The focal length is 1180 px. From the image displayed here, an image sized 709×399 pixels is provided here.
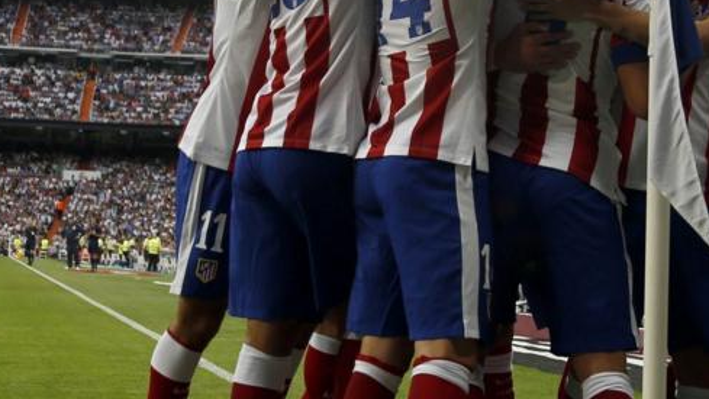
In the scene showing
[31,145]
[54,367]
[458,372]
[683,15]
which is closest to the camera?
[683,15]

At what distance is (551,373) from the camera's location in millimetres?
10834

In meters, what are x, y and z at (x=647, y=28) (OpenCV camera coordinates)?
(0.89, -0.52, 3.62)

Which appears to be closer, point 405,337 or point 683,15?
point 683,15

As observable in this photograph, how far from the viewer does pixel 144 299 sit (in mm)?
21537

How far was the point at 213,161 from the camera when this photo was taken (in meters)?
4.59

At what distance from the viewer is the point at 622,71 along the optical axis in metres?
3.79

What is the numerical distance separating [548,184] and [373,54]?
0.84 meters

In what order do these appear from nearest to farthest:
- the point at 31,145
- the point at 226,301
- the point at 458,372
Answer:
the point at 458,372, the point at 226,301, the point at 31,145

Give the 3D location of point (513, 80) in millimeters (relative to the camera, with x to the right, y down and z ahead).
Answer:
(539, -403, 4001)

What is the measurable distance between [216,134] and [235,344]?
27.5ft

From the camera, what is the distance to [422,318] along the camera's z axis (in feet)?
11.8

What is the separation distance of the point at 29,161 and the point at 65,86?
4175mm

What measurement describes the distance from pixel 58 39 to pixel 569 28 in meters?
58.6

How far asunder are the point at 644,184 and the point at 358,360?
1163 mm

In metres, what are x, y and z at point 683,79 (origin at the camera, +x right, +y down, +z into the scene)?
(1.09, -0.40, 3.93)

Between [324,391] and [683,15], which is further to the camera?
[324,391]

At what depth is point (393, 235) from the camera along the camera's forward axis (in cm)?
370

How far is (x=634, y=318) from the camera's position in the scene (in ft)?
13.7

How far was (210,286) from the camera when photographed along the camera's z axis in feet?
15.4

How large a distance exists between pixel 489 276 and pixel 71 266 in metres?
38.2

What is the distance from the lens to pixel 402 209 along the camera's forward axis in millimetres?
3675

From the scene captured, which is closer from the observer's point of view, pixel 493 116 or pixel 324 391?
pixel 493 116
